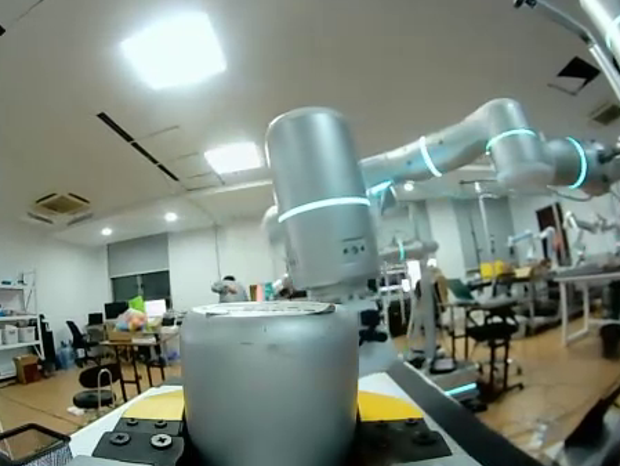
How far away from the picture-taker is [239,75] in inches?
79.03

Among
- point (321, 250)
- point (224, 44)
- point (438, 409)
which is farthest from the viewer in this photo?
point (224, 44)

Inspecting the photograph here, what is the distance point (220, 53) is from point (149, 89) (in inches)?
26.22

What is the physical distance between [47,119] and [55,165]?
34.16 inches

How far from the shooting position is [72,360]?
342.6 centimetres

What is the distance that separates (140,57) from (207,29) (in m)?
0.480

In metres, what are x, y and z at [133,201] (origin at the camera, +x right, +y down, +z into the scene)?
(-2.572, -0.537, 3.736)

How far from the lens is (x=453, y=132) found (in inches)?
22.82

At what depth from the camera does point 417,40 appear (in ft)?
5.862

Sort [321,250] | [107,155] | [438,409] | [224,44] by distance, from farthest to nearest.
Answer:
1. [107,155]
2. [224,44]
3. [438,409]
4. [321,250]

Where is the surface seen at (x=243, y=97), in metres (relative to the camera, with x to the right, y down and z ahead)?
(-0.537, -1.186, 2.295)

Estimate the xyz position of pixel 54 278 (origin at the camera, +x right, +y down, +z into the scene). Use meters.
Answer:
(-4.422, 0.655, 3.611)

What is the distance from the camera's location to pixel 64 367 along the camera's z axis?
3201 mm

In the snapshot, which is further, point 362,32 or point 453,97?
point 453,97

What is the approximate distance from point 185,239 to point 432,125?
4.381m

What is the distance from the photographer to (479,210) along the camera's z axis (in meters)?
4.583

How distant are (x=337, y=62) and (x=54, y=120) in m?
2.399

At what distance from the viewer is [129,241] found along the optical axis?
16.101 feet

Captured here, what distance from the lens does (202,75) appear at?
1.896m

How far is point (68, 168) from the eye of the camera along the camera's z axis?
2366 mm

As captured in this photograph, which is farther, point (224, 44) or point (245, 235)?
point (245, 235)

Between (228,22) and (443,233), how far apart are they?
4.717 m

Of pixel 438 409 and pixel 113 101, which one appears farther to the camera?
pixel 113 101
